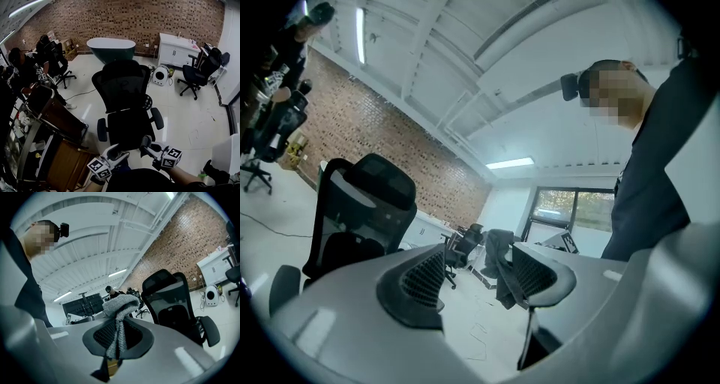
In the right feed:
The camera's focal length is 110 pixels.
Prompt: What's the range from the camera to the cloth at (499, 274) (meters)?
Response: I'd say 0.151 m.

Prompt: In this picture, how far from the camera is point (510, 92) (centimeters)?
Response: Roughly 110.4 cm from the viewpoint.

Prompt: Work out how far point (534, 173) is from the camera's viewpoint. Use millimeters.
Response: Its depth is about 2814 mm.

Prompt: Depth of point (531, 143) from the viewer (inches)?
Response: It's about 81.9 in away.

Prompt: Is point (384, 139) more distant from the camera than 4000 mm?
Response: no

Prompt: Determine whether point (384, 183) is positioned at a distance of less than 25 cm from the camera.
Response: no

